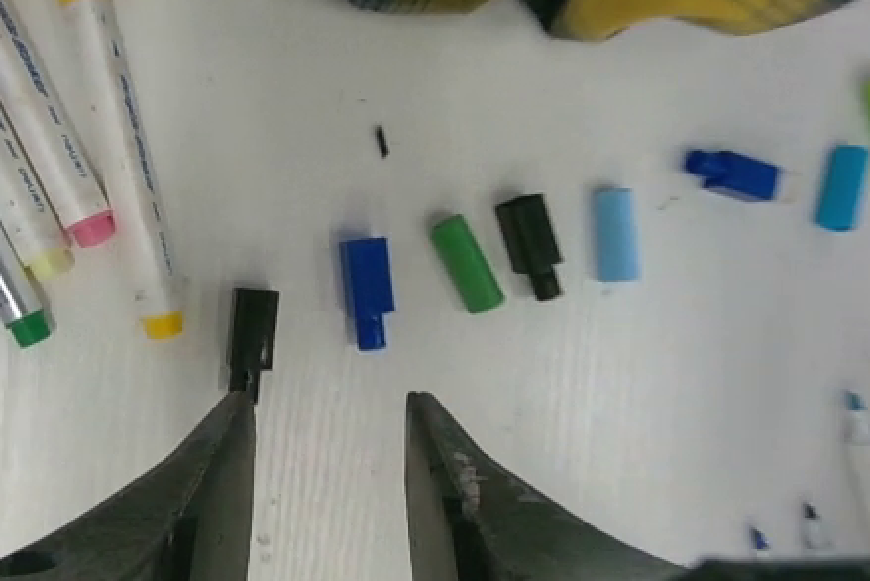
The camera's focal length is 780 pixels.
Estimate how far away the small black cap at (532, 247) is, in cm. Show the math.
Actual size ≈ 3.3 cm
Opposite edges: (517, 199), (548, 299)
Apparent size = √((548 − 517)² + (299 − 199)²) = 105 px
Depth = focal length × actual size / apparent size = 780 × 3.3 / 105 = 24.5 cm
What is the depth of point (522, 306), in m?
0.25
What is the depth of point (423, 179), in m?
0.24
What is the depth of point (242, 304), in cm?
21.6
